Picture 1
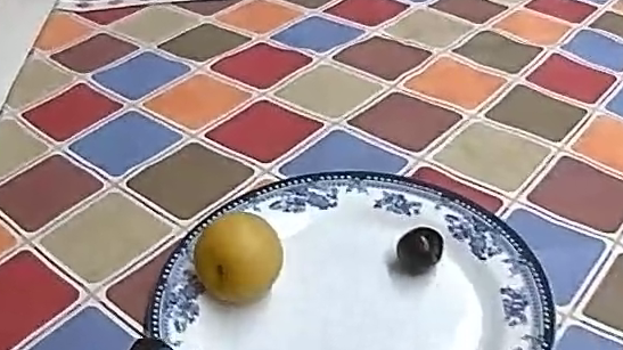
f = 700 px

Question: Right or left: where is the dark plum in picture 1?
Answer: right

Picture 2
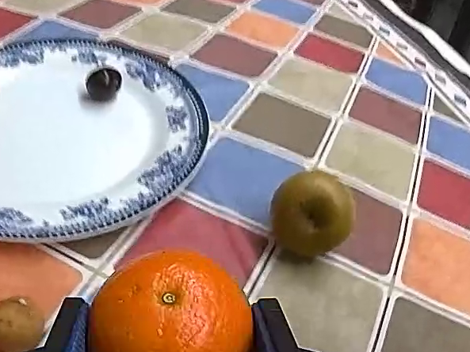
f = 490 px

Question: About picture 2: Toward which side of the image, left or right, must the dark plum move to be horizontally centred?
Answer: right

